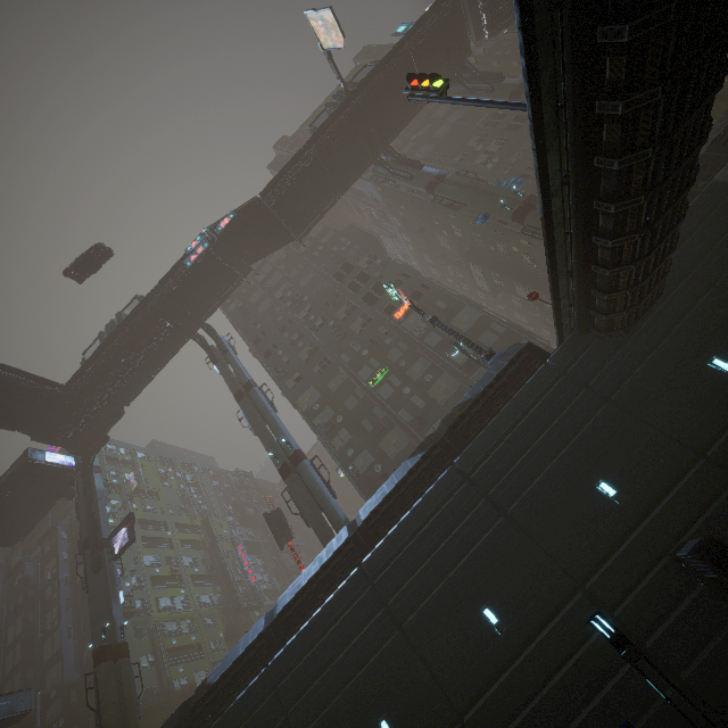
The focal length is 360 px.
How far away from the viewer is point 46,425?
110 feet

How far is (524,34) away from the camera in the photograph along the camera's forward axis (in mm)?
6793

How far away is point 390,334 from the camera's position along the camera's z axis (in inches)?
1388

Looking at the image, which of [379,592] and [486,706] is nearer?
[486,706]

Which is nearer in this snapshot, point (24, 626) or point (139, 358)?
point (139, 358)

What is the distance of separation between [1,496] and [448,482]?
43.2 metres

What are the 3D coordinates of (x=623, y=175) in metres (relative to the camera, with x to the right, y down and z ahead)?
(6.54, -4.74, 9.16)

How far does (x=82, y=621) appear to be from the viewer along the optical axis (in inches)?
1510

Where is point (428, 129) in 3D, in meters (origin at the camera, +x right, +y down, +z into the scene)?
(8.27, -30.21, 46.81)

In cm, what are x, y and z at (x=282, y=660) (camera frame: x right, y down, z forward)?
(-349, 1273, 1563)

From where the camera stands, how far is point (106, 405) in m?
35.6

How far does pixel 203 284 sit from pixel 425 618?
3253 cm

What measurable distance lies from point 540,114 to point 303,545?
8504cm

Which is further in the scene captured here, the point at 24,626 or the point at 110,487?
the point at 110,487

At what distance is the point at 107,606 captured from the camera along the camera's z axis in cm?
2766

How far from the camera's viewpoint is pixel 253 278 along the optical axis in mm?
51500

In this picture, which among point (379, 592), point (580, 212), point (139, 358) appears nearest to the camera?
point (580, 212)

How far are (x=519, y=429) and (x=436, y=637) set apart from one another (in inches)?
336

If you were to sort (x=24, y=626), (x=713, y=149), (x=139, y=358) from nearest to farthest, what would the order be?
(x=713, y=149) < (x=139, y=358) < (x=24, y=626)

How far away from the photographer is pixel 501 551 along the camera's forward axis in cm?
1360

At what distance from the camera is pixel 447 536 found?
1488cm

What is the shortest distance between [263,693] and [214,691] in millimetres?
3429

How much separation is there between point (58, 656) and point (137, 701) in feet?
64.8
